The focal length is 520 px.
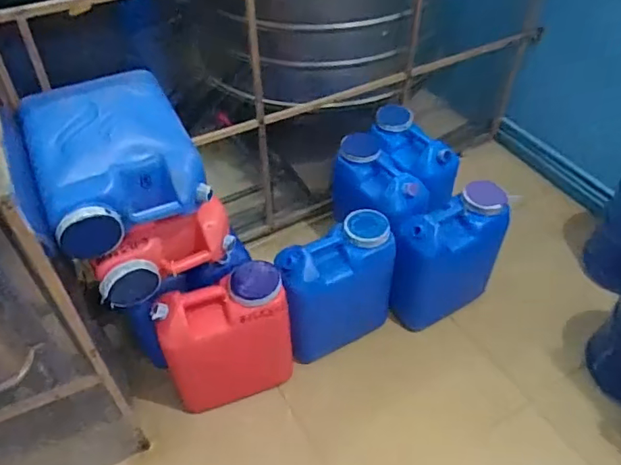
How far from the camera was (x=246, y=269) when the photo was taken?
125.4 cm

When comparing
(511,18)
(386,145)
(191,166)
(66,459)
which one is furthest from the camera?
(511,18)

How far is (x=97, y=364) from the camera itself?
1.093 metres

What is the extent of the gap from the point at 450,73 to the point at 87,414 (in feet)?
5.966

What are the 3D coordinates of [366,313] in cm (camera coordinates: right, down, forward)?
(16.3, 23.6, 150.9)

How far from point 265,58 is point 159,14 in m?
0.405

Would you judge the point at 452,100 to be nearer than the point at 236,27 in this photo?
No

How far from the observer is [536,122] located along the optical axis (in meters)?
2.031

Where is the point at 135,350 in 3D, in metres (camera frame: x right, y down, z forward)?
(-0.497, 0.334, 1.463)

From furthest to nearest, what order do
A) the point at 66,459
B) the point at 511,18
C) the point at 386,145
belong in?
1. the point at 511,18
2. the point at 386,145
3. the point at 66,459

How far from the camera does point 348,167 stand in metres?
1.619

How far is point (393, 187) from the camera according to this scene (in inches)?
59.67

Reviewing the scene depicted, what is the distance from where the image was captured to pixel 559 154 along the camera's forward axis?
6.591ft

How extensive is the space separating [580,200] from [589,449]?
91.0 centimetres

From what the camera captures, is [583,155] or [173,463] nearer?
[173,463]

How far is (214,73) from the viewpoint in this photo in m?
1.506

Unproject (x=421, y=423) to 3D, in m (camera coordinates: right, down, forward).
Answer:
(0.326, 0.561, 1.512)

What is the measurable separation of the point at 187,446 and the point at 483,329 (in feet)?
3.026

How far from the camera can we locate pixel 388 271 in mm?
1469

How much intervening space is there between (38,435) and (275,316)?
2.196 ft

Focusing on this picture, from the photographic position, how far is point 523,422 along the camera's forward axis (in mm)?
1485

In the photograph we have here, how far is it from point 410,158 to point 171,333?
3.009ft
